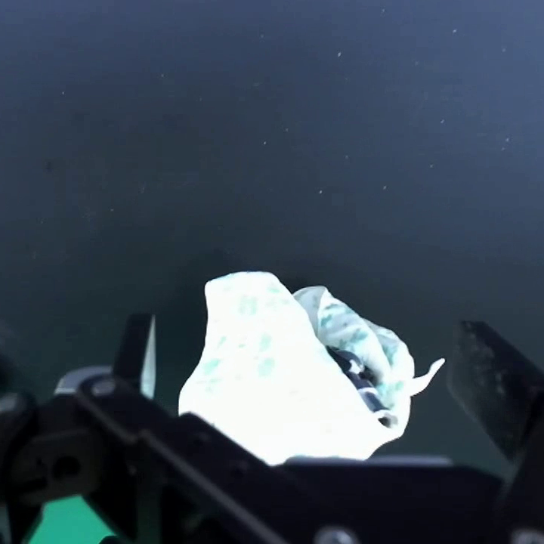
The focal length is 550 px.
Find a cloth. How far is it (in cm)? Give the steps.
Pixel: (267, 387)
Opposite edges: (207, 324), (400, 435)
Size in pixels = √((400 - 207)² + (435 - 324)²) = 223 px
Actual size ≈ 11.7 cm
Depth = focal length × actual size / size in pixels = 550 × 11.7 / 223 = 28.9 cm
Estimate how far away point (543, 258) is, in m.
0.434
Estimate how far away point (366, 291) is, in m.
0.449
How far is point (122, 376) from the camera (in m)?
0.124
